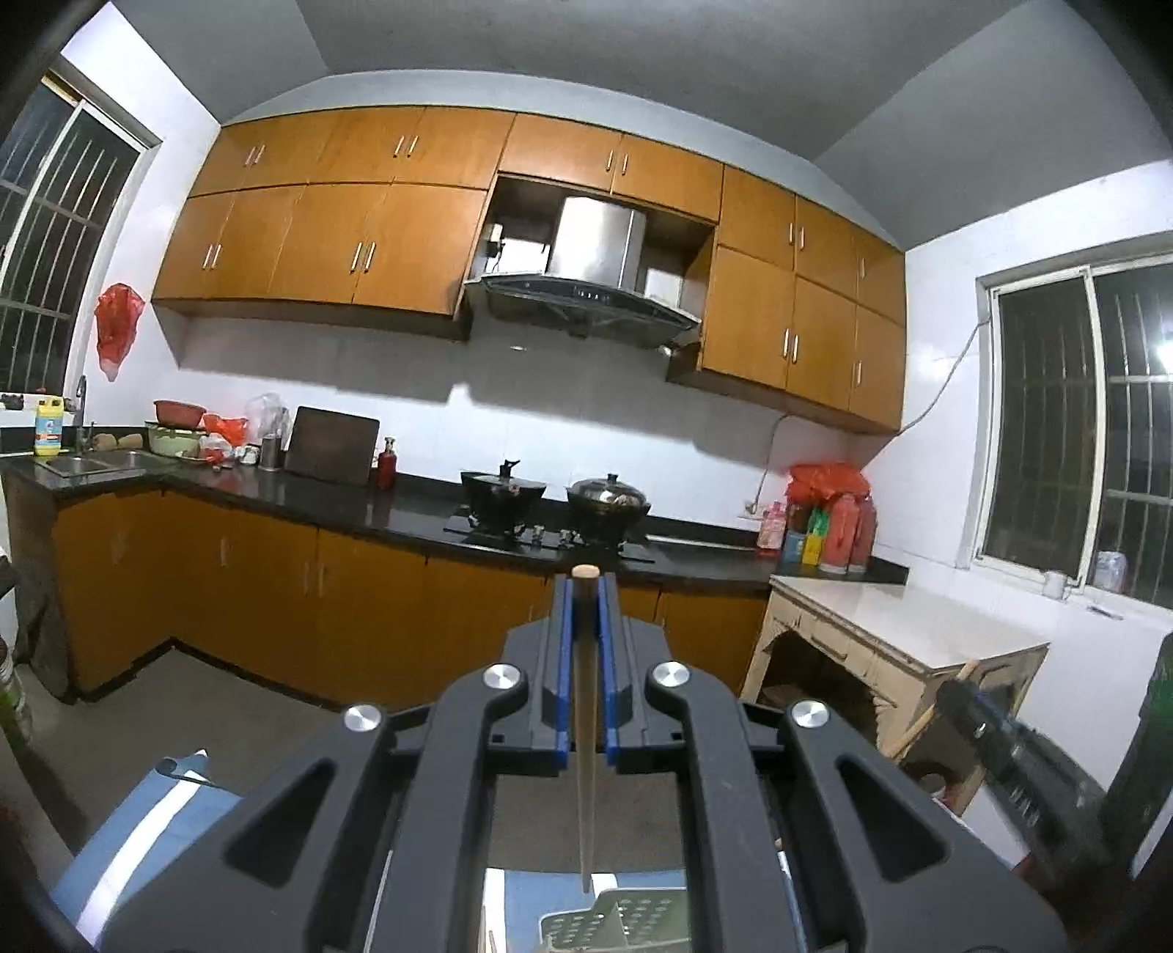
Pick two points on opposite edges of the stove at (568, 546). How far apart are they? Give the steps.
Actual size: about 70.7 cm
Edge pixels: (447, 521), (647, 563)
Size in the image = sqrt((647 - 447)^2 + (563 - 521)^2) = 204 px
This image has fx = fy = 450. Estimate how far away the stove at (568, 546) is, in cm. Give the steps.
Depth = focal length * actual size / size in the image = 450 * 70.7 / 204 = 156.0 cm
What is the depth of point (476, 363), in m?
1.826
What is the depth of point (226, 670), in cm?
124.0
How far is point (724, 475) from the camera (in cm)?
201.4
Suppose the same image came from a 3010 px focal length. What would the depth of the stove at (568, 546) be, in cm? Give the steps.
Depth = focal length * actual size / size in the image = 3010 * 70.7 / 204 = 1043.2 cm
